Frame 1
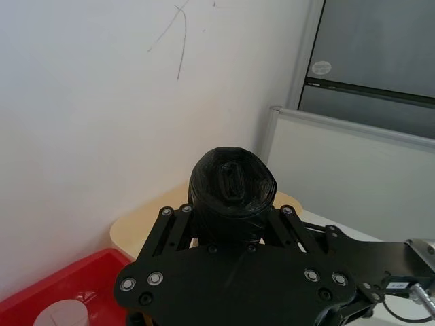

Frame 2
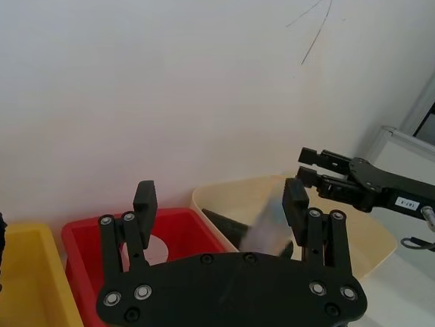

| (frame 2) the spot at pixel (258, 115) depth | 50.4 centimeters |
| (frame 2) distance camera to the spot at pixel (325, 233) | 14.1 centimeters |
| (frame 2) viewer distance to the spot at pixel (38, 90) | 26.0 centimeters |
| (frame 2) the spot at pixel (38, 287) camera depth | 32.5 centimeters |
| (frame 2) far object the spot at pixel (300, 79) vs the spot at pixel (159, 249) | The spot at pixel (300, 79) |
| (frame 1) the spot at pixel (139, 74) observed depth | 39.6 centimeters |
